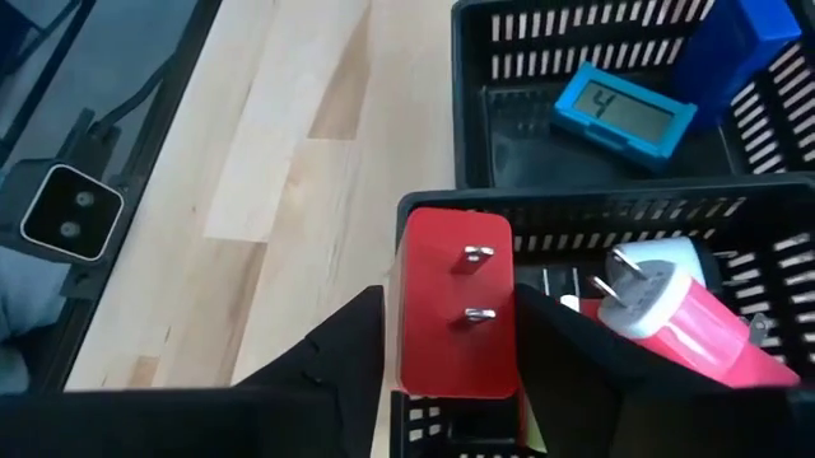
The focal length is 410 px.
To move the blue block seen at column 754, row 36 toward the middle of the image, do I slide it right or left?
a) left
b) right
a
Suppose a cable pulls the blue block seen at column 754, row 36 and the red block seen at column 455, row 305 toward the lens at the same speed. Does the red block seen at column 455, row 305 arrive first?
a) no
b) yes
b
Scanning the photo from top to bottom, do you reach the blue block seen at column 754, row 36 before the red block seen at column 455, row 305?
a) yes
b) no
a
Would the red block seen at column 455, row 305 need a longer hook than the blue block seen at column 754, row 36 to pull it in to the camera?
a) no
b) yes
a
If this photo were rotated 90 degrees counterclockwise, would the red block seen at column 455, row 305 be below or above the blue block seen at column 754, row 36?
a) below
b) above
a
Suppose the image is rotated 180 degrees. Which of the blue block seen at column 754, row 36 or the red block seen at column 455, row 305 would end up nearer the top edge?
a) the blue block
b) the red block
b
